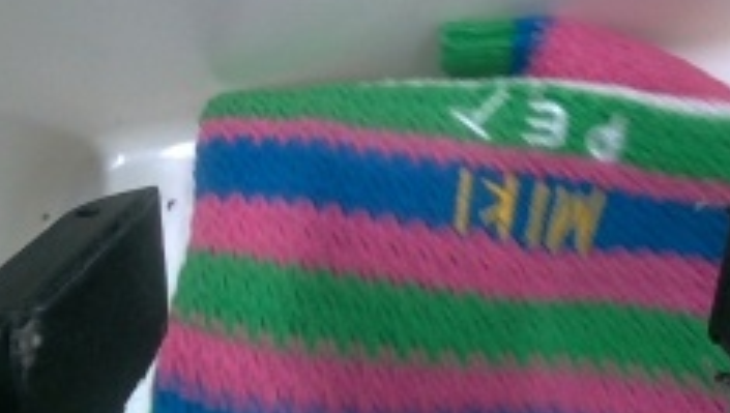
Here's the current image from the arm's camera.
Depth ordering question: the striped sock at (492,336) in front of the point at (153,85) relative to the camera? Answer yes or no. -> yes
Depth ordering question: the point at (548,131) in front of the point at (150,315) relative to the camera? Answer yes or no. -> no
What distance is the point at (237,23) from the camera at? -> I'd say 6 in.
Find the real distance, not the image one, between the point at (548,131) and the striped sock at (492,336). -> Around 2 in, point to point.
